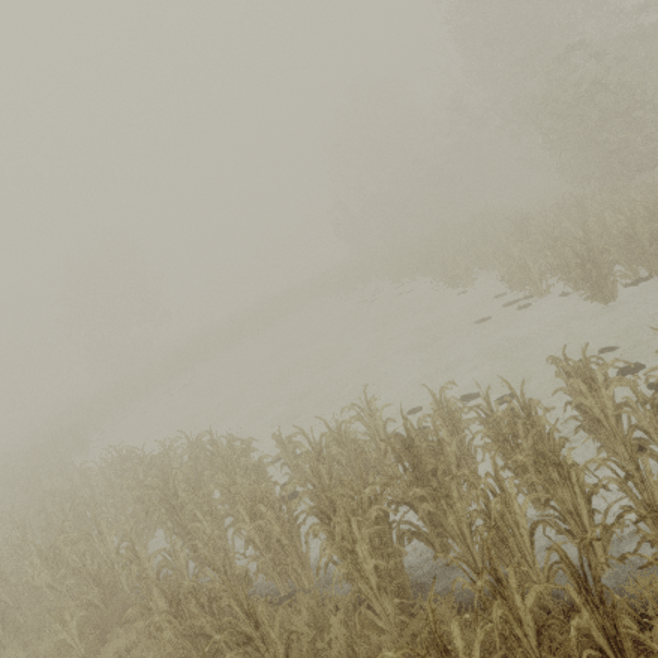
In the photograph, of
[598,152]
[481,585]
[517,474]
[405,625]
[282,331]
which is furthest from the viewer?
[282,331]

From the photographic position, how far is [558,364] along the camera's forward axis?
7824mm

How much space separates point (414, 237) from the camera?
108 feet

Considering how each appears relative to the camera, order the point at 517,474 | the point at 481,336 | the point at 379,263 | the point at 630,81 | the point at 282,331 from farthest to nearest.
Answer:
the point at 282,331, the point at 379,263, the point at 630,81, the point at 481,336, the point at 517,474

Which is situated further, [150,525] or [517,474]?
[150,525]

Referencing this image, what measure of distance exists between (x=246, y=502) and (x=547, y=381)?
729 centimetres

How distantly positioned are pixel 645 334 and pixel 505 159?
89.0 feet

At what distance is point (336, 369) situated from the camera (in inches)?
783

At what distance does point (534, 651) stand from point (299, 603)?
309 centimetres

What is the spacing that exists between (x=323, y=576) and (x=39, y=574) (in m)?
5.45

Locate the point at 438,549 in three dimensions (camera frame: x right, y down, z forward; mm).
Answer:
(1390, 2831, 6737)

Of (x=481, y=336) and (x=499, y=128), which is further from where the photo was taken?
(x=499, y=128)

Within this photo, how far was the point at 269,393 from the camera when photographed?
68.7 ft

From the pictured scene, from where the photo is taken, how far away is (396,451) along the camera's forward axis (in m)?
7.16

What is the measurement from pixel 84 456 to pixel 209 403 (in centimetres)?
758

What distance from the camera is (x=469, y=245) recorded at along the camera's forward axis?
70.3ft

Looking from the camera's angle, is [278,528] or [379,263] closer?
[278,528]

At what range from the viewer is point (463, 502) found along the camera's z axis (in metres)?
6.53
